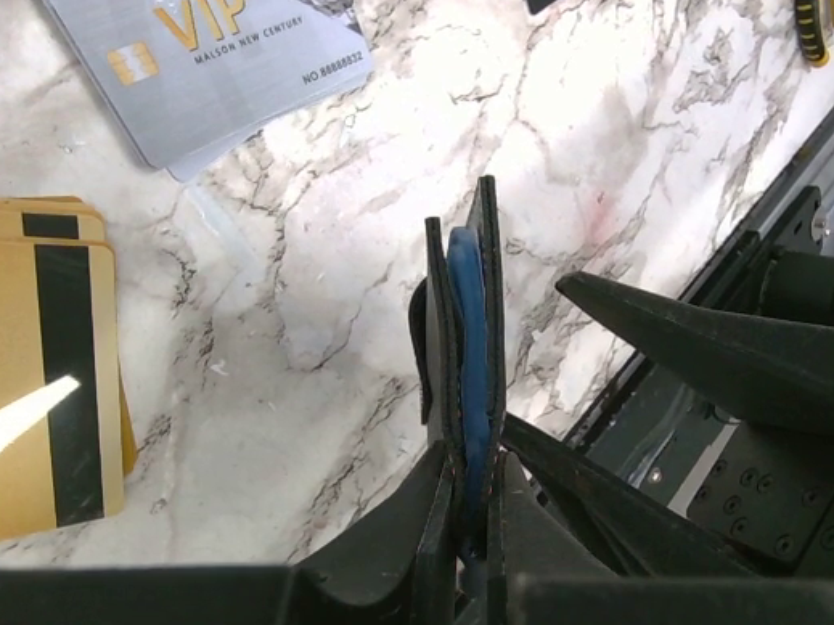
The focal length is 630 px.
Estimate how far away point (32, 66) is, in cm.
16.3
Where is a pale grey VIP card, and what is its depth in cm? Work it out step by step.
Location: (198, 68)
Opposite edges: (95, 80), (362, 80)
Span in the image = 362 - 95 = 267 px
Actual span ≈ 8.4 cm
Depth = focal length * actual span / span in the image = 630 * 8.4 / 267 = 19.8 cm
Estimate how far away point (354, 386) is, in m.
0.260
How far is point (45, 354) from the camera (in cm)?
17.6
